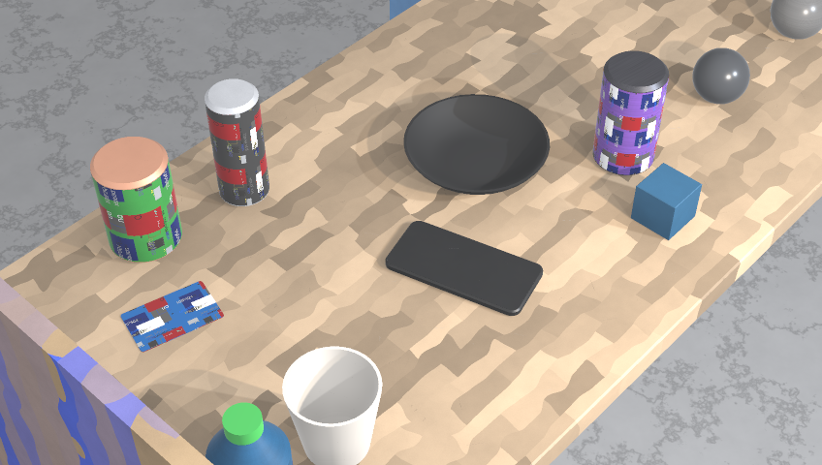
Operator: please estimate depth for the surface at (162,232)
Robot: Close to 1.25 meters.
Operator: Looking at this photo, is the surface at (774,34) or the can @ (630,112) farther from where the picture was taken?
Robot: That's the surface at (774,34).
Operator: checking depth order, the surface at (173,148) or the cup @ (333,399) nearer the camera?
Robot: The cup @ (333,399) is closer.
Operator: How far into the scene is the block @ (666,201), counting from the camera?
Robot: It's roughly 1.26 meters from the lens.
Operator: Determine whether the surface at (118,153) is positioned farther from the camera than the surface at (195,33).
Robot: No
